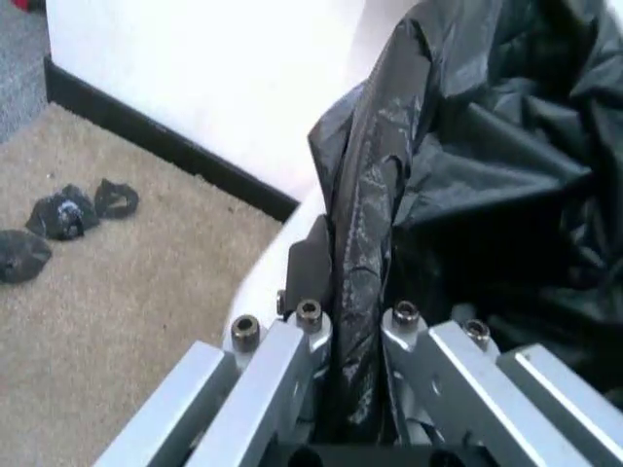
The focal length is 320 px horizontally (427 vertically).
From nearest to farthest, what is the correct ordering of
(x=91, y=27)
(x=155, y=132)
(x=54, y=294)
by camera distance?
(x=54, y=294), (x=91, y=27), (x=155, y=132)

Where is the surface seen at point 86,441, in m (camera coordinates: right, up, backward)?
(-0.246, -0.169, -0.343)

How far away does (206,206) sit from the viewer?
0.587 metres

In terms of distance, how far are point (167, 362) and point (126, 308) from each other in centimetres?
8.3

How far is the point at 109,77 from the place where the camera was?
53.3 cm

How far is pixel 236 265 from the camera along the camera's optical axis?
1.813 ft

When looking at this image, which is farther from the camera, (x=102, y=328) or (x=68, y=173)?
(x=68, y=173)

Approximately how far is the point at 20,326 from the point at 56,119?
30.4 centimetres

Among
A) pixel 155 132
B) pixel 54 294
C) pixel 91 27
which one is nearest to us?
pixel 54 294

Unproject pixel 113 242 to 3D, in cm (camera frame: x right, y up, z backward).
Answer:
(-29.8, -0.8, -47.5)

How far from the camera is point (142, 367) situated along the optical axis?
407mm

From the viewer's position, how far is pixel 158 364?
0.416 m

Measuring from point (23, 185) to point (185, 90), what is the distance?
10.06 inches

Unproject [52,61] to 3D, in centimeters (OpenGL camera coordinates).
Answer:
(-43.8, 22.1, -52.9)

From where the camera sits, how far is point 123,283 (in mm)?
451

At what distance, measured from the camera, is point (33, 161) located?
0.484m

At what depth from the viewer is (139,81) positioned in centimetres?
53.2

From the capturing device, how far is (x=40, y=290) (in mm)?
400

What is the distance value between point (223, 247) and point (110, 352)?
0.212 meters

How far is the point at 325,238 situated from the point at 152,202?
510 millimetres

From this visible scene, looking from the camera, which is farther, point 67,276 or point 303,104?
point 303,104

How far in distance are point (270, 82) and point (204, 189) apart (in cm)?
20.5
